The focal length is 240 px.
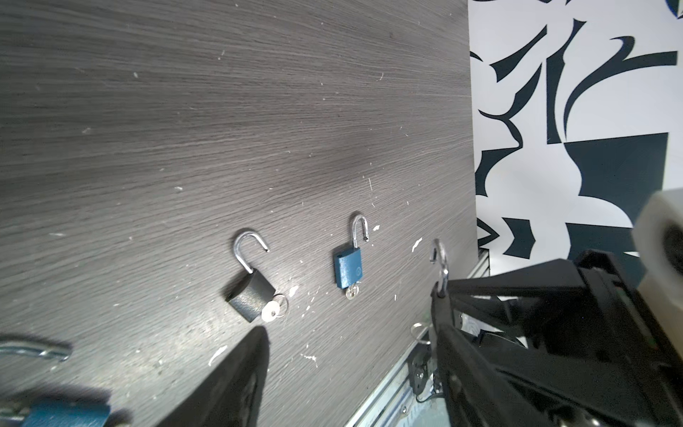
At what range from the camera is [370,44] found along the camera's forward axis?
1.000 ft

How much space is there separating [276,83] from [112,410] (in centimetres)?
25.0

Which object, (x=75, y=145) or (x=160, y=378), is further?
(x=160, y=378)

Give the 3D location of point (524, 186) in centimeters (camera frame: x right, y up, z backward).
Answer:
(41.8, 3.9, -57.3)

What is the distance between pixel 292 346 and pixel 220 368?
0.21m

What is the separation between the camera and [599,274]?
0.14 m

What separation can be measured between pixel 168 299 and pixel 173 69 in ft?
0.50

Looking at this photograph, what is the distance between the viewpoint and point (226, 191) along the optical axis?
0.19m

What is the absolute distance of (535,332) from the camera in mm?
166

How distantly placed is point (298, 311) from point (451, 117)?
433mm

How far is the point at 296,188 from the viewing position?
0.782 ft

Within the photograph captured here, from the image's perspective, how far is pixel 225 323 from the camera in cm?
19.7

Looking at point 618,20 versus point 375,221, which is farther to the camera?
point 618,20

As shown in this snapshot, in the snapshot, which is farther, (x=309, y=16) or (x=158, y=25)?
(x=309, y=16)

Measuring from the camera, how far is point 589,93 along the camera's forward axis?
0.46m

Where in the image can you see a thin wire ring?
(417, 332)

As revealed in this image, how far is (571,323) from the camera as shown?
14.1 centimetres

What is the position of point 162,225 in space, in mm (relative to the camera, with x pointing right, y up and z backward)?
(-131, -14, -166)
